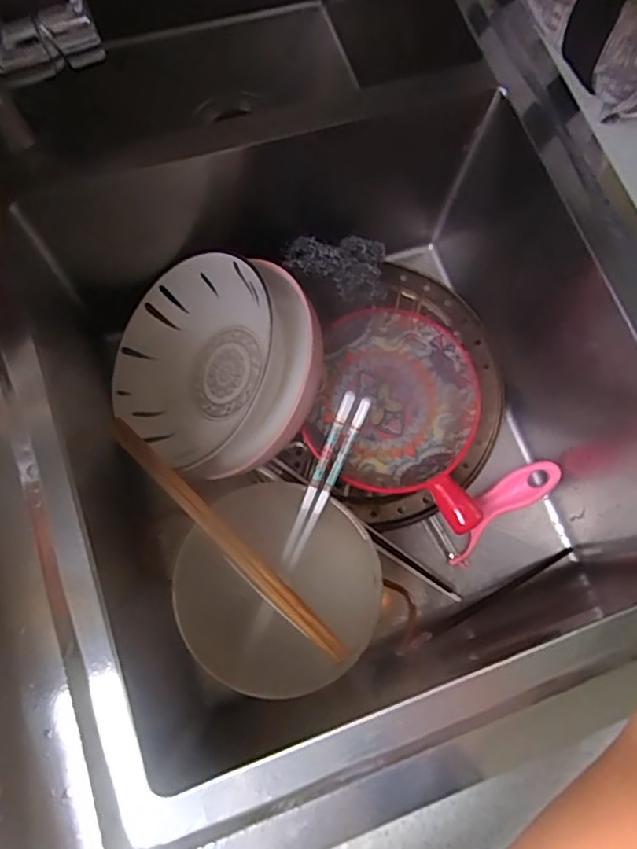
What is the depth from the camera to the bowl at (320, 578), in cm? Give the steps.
Edge pixels: (276, 482), (276, 699)
Physical span across the view ≈ 16.3 cm
Span in the image = 699 - 482 = 217 px
Focal length ≈ 590 px
Distance = focal length × physical span / span in the image = 590 × 16.3 / 217 = 44.3 cm
